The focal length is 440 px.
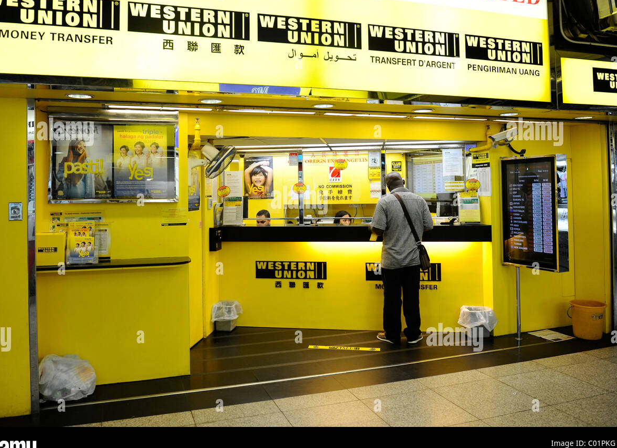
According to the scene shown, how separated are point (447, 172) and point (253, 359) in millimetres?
3358

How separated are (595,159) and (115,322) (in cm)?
565

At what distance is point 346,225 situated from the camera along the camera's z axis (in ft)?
18.3

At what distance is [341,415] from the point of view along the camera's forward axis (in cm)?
322

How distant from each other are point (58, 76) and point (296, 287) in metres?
3.55

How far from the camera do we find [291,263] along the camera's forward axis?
18.3 ft

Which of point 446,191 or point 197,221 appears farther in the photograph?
point 446,191

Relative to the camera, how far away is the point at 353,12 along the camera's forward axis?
3.58 meters

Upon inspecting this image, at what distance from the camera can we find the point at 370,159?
21.0 ft

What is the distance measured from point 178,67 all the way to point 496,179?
3.78m

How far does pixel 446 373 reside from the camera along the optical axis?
402 centimetres

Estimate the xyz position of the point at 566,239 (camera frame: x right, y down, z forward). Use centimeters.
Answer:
(267, 16, 461)

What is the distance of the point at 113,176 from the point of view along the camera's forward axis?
12.4ft

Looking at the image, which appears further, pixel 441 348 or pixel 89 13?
pixel 441 348

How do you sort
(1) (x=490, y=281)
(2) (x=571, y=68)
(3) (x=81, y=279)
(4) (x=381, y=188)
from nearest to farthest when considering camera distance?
(3) (x=81, y=279), (2) (x=571, y=68), (1) (x=490, y=281), (4) (x=381, y=188)

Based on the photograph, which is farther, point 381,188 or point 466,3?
point 381,188

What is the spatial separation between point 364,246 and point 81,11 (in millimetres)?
3785

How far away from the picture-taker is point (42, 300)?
3.64m

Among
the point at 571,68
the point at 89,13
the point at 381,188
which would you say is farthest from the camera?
the point at 381,188

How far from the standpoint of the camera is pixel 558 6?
4236 millimetres

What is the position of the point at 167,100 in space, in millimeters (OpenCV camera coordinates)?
(-1178, -1030, 3650)

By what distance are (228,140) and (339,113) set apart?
1826mm

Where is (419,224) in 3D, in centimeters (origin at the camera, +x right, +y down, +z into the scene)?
(123, 0, 491)
